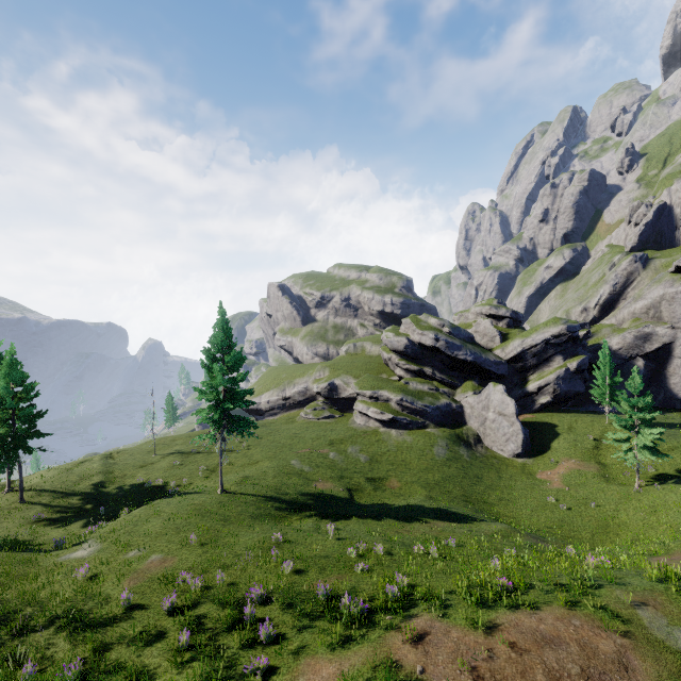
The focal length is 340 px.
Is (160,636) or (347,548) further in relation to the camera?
(347,548)

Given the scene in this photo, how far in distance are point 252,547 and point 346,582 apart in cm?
594

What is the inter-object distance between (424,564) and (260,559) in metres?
8.21

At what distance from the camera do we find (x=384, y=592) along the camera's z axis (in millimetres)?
15461

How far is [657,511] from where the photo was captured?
88.8 feet

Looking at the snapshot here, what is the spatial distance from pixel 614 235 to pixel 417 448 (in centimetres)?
7161

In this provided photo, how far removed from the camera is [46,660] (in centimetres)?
1277

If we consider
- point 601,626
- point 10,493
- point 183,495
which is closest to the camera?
point 601,626

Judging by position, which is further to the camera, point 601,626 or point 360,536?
point 360,536

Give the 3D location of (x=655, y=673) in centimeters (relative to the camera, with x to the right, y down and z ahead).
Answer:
(938, 989, 1012)

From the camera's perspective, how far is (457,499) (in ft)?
106

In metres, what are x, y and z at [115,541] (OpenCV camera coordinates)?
(-13.38, 11.93, 20.25)

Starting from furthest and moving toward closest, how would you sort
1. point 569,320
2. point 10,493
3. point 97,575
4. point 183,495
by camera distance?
1. point 569,320
2. point 10,493
3. point 183,495
4. point 97,575

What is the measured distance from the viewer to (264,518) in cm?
2431

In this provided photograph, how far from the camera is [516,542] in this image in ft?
74.0

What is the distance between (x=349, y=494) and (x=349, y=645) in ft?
62.6

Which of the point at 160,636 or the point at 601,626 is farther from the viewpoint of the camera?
the point at 160,636

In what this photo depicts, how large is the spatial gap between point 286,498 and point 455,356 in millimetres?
31657

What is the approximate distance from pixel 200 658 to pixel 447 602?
9486 millimetres

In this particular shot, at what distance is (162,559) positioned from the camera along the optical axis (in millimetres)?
18281

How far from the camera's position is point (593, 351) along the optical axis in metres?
51.4

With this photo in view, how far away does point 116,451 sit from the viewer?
41.7 m

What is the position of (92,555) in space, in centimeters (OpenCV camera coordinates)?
(-1378, 1195, 1889)
